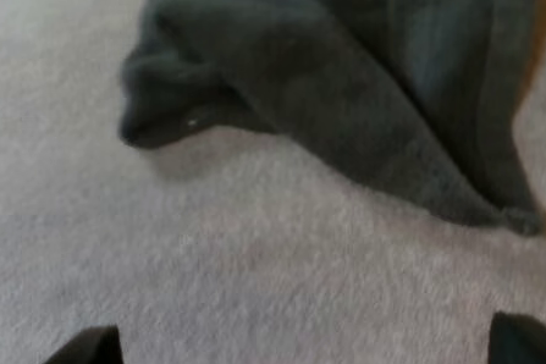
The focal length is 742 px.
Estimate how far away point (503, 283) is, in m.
0.315
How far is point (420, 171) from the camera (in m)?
0.337
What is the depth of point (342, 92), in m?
0.352
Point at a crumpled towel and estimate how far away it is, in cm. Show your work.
Position in the image: (354, 85)
Opposite edges: (142, 14), (521, 83)
Apparent size = sqrt((521 - 142)^2 + (83 - 14)^2) = 385 px
Real size: about 19.8 cm
Depth = focal length * real size / apparent size = 742 * 19.8 / 385 = 38.2 cm
